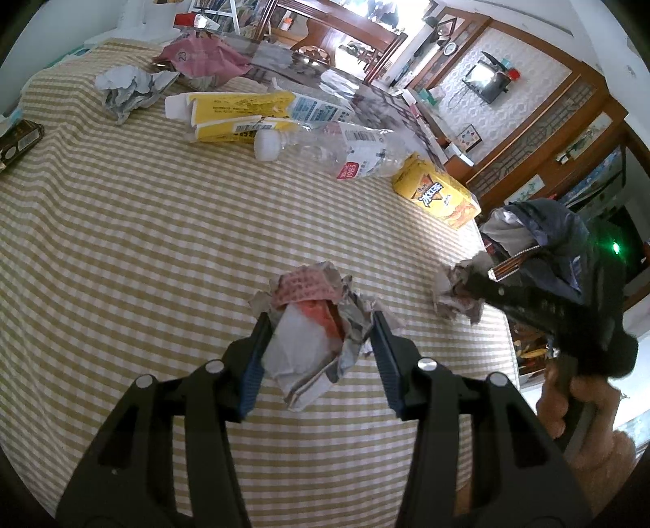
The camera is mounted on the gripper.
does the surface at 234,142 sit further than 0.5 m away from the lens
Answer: No.
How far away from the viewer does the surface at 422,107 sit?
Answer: Approximately 2.800 m.
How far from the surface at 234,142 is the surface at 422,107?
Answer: Approximately 3.513 m.
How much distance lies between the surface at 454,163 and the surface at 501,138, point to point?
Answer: Approximately 0.691 m.
